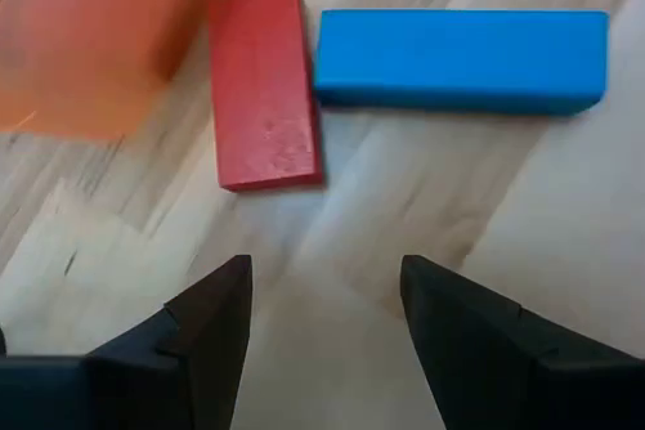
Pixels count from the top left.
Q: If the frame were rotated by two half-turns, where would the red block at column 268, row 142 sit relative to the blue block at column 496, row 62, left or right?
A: Left
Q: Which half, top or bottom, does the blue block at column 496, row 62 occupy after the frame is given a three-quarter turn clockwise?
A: Top
